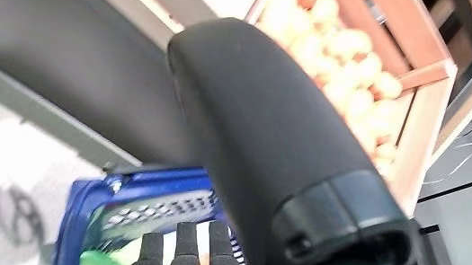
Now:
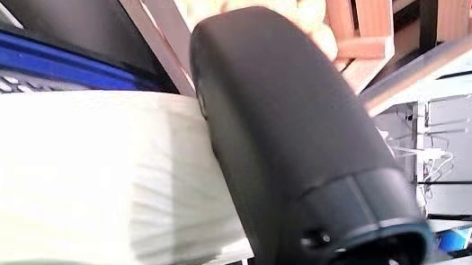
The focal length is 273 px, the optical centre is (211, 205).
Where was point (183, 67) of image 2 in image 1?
hidden
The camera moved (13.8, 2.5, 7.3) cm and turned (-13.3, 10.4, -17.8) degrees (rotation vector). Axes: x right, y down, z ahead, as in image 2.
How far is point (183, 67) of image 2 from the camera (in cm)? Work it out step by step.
Match in image 1: hidden, so can't triangulate
Depth by eye ~ 37.2 cm
